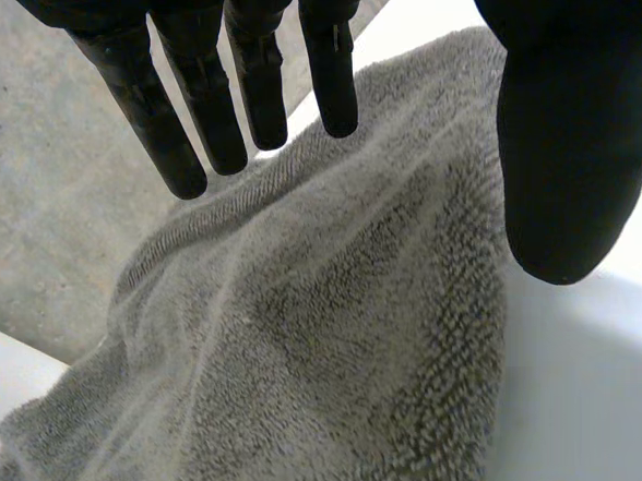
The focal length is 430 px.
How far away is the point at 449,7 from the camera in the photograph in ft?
1.267

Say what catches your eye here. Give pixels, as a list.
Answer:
- towel (309, 365)

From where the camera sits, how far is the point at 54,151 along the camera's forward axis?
17.15 inches

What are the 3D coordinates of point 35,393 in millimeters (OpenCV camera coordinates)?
(-260, 140, 391)

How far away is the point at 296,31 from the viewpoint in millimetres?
509

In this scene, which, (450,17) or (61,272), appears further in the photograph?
(61,272)

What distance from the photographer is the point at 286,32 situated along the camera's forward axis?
50.5 cm

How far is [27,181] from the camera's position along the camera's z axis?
1.415ft

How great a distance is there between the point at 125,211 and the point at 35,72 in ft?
0.501

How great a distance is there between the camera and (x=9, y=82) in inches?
16.18

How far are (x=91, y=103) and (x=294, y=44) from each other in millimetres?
234

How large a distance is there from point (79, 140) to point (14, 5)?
12.5 centimetres

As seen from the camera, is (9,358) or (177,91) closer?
(9,358)

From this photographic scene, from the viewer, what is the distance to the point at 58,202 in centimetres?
44.5

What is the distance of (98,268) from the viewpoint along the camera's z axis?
473mm

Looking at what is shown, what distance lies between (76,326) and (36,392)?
91 mm

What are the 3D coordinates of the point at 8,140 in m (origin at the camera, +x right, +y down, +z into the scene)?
(-0.301, -0.097, 0.419)

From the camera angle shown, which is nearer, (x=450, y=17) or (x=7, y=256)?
(x=450, y=17)
